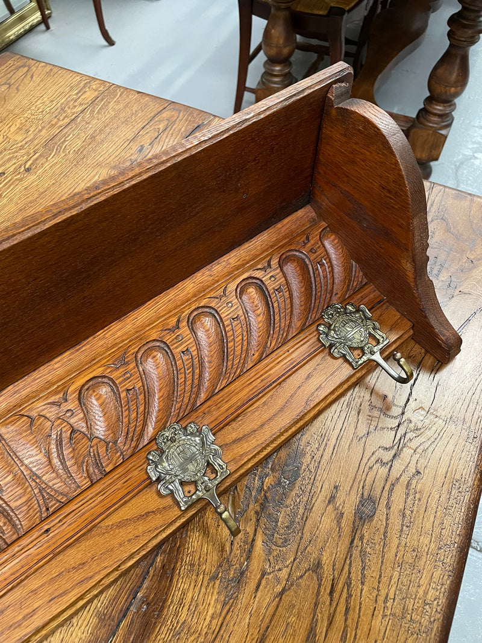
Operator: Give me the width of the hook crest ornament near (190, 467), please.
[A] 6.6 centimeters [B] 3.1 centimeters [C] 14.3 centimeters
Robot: [A] 6.6 centimeters
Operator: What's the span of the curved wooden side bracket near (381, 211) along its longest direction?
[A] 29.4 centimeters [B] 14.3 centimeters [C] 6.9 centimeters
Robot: [A] 29.4 centimeters
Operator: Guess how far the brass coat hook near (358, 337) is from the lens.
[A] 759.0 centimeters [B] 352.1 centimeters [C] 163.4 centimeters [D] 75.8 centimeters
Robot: [D] 75.8 centimeters
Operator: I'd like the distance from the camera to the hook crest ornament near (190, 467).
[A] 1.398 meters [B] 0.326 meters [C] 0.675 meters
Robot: [C] 0.675 meters
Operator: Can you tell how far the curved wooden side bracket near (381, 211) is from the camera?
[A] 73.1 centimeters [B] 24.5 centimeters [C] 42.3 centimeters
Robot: [A] 73.1 centimeters
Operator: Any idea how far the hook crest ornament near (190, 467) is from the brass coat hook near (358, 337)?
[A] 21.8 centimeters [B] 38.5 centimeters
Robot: [A] 21.8 centimeters
